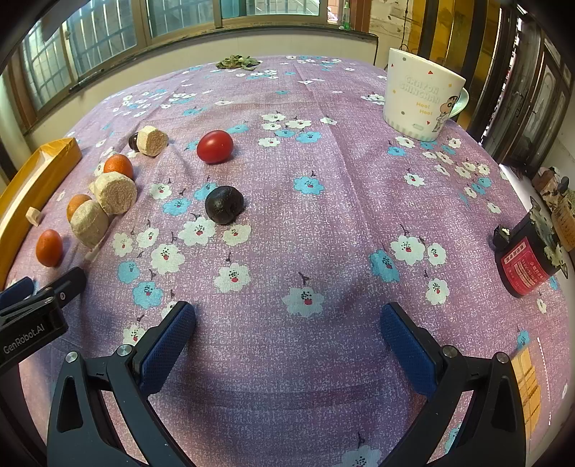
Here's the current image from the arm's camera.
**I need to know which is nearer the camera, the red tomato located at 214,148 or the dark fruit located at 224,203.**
dark fruit

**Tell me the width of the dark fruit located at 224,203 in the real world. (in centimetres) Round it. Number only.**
2

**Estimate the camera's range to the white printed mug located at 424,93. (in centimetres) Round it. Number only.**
16

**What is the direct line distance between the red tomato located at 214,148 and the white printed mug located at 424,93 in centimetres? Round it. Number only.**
22

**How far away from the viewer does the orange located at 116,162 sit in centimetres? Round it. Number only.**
15

